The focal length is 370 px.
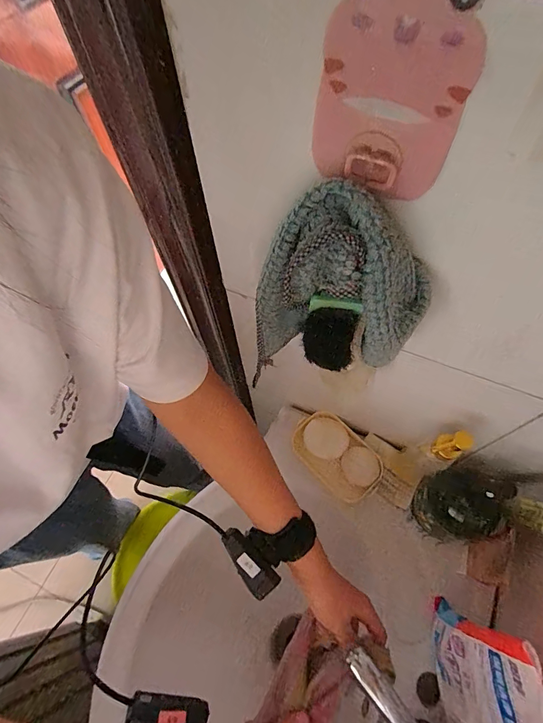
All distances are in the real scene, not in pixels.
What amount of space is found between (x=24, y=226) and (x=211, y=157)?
0.475 ft

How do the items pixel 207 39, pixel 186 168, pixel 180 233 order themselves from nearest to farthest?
1. pixel 207 39
2. pixel 186 168
3. pixel 180 233

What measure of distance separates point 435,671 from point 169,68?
0.63m

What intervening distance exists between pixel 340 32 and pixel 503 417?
0.36 meters

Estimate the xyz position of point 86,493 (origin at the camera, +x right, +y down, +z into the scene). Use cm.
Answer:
(-30.6, 22.0, 61.3)

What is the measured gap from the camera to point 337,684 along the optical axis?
0.38 meters

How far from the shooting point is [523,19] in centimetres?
14.5

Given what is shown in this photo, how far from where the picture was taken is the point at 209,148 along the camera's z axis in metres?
0.26

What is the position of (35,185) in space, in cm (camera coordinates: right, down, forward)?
(-10.4, -7.8, 16.4)

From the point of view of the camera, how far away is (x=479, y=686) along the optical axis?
0.33 metres

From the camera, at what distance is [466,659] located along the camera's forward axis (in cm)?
35.1

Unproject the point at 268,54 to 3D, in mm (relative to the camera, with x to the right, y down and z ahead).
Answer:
(-1, -159, 191)

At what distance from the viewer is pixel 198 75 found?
217mm

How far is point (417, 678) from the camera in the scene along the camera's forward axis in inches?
17.04

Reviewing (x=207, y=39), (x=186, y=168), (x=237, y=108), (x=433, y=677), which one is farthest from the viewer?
(x=433, y=677)

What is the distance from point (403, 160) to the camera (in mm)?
206

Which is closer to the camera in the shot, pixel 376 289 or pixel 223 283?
pixel 376 289

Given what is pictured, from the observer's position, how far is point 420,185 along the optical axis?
215 millimetres

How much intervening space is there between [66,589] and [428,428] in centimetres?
121.7

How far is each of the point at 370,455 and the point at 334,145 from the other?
1.384 ft

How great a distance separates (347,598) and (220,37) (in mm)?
481

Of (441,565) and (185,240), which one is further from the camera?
(441,565)

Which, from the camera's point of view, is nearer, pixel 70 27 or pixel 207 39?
pixel 207 39
